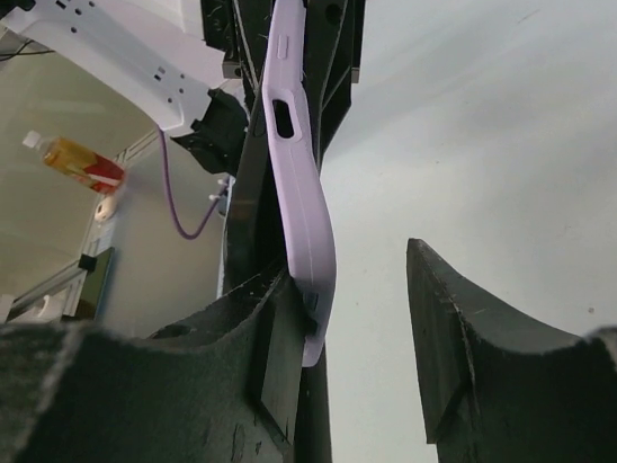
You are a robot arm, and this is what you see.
How far would the fingers have to move in a straight line to touch the lilac case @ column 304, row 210, in meters? Round it.

0.04 m

